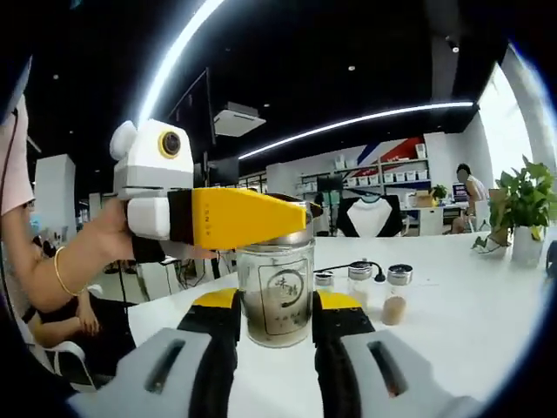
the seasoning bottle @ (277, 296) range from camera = 8.4cm
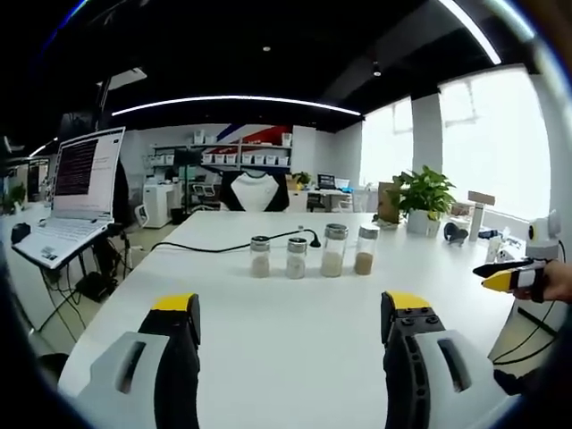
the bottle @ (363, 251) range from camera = 43.5cm
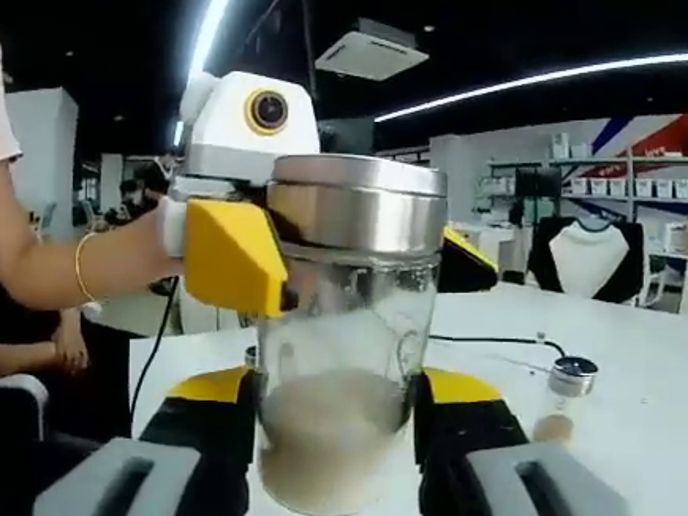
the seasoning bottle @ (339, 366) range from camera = 8.3cm
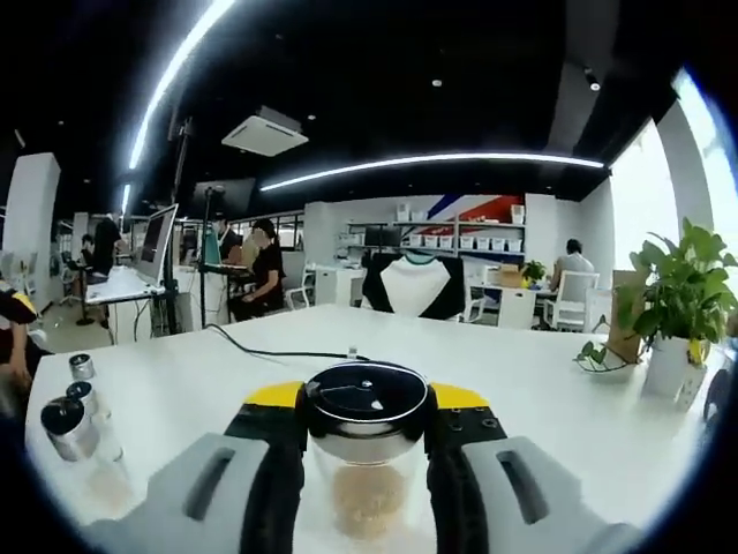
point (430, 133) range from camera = 299.1cm
